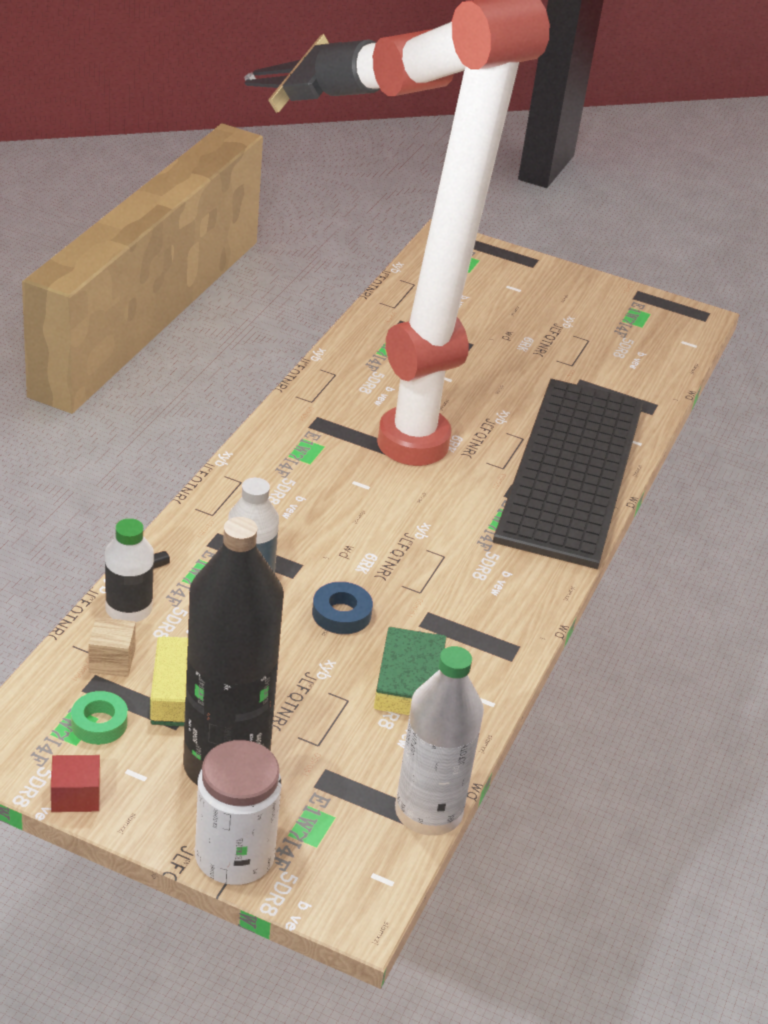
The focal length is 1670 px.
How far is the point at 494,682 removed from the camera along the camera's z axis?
182.9 centimetres

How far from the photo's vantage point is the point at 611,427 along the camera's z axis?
2.19 metres

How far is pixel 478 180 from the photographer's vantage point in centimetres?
185.4

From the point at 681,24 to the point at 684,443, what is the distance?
1577 millimetres

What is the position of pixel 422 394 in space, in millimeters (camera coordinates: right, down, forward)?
(48, -145, 2064)

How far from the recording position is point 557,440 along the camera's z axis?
2159 mm

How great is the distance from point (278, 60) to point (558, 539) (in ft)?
7.86

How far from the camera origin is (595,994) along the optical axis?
7.474ft

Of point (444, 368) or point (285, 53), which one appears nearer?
point (444, 368)

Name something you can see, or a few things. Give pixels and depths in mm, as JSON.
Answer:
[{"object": "bottle", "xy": [129, 573], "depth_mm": 1797}]

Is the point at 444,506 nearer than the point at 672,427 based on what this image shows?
Yes

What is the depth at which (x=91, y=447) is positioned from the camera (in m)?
3.10

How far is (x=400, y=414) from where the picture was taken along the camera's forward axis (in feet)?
6.89

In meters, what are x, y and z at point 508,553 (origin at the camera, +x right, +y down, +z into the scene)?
(0.149, 0.050, 2.001)

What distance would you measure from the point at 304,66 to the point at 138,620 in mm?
776

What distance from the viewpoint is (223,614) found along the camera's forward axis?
1.52m

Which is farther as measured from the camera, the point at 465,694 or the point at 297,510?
the point at 297,510

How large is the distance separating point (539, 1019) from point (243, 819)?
0.89m
